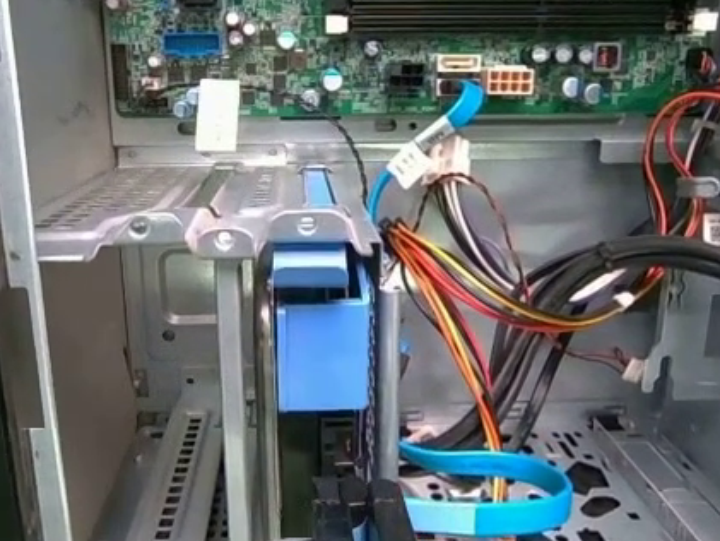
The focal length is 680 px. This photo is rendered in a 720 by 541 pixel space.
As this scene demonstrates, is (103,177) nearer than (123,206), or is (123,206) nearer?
(123,206)

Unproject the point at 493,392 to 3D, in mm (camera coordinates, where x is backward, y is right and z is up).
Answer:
(-262, 50, -46)

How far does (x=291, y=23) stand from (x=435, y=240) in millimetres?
112

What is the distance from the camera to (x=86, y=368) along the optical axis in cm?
24.0

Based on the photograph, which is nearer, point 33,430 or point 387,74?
point 33,430

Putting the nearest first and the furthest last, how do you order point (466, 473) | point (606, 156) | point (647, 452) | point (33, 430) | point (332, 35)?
1. point (33, 430)
2. point (466, 473)
3. point (332, 35)
4. point (606, 156)
5. point (647, 452)

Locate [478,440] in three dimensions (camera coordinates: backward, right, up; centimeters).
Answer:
(-26.3, 4.4, -6.5)

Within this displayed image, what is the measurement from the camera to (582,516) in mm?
277

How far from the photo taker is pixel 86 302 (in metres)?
0.248

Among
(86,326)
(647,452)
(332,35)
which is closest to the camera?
(86,326)

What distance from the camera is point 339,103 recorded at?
27.5 centimetres

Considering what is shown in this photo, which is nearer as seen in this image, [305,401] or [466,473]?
[305,401]

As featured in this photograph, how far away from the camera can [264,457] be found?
168mm

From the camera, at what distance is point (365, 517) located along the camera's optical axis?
144 millimetres

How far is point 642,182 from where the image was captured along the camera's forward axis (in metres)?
0.311

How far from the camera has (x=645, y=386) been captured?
0.279m

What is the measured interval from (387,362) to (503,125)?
0.162 m

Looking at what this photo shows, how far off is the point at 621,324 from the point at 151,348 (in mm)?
225

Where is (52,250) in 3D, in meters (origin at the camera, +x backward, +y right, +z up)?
(-0.145, -0.068, 0.004)

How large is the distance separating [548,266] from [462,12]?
10.6 cm

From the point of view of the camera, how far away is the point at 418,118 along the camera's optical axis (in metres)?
0.290

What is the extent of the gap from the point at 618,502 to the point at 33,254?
0.249 m

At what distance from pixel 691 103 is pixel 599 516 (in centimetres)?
16.7
